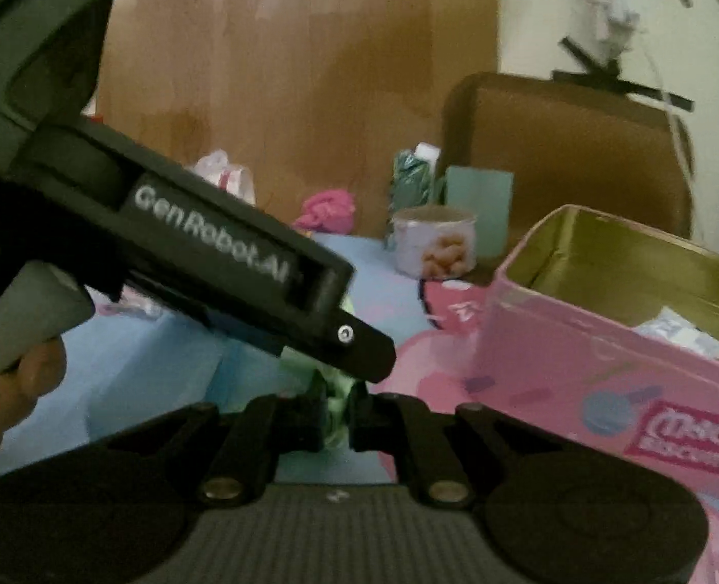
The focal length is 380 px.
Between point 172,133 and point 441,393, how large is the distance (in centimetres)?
61.9

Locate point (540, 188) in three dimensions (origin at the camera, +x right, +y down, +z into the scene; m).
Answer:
(0.231, -0.130, 0.428)

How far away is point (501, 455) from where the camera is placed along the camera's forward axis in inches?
2.59

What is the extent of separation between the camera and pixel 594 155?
38.9 cm

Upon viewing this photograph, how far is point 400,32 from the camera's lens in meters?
0.41

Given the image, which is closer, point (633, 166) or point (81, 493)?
point (81, 493)

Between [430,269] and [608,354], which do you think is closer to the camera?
[608,354]

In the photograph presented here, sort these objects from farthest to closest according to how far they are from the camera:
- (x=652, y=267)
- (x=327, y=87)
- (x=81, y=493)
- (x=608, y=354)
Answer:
(x=327, y=87)
(x=652, y=267)
(x=608, y=354)
(x=81, y=493)

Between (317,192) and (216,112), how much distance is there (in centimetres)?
22.0

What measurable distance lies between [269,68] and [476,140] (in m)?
0.31

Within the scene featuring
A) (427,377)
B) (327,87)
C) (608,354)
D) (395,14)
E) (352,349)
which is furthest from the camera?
(327,87)

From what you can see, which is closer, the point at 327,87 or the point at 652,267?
the point at 652,267

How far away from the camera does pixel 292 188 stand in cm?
54.4

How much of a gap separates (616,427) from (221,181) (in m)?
0.48

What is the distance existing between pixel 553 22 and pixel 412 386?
0.49 m

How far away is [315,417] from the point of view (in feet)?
0.30

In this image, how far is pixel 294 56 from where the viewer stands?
0.46 meters

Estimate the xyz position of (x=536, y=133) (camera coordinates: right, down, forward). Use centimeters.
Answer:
(22.4, -19.5, 40.6)

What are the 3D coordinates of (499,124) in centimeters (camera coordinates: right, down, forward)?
(17.8, -20.8, 41.8)

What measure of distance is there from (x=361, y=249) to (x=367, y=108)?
203mm

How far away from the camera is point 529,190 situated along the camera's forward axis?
1.424 ft

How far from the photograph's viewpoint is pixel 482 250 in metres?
0.41

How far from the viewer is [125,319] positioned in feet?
0.81
